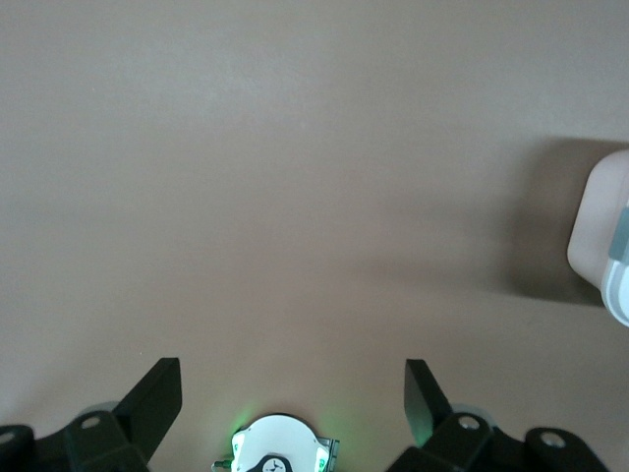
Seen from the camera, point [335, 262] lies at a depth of 62.3 centimetres.
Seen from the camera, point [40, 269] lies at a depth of 67.4 centimetres.
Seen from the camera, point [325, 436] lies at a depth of 70.7 centimetres.
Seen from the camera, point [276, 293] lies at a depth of 64.5 centimetres.
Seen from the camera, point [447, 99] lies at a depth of 54.9 centimetres.
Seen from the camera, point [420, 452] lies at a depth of 8.7 centimetres.
